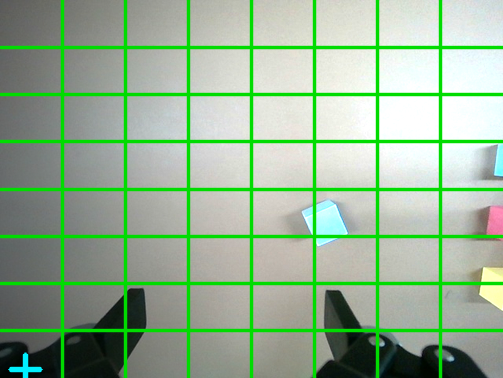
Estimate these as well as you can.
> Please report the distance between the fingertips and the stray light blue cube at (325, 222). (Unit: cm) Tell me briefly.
approx 41.7 cm
